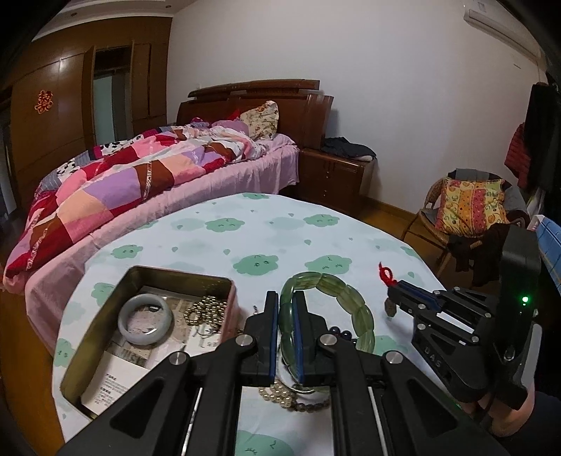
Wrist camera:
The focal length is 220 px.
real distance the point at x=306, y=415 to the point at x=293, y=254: 23.1 centimeters
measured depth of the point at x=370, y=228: 39.9 centimeters
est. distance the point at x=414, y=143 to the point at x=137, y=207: 189.5 centimeters
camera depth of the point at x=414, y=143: 137.7 centimeters
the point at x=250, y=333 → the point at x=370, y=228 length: 37.0 centimeters
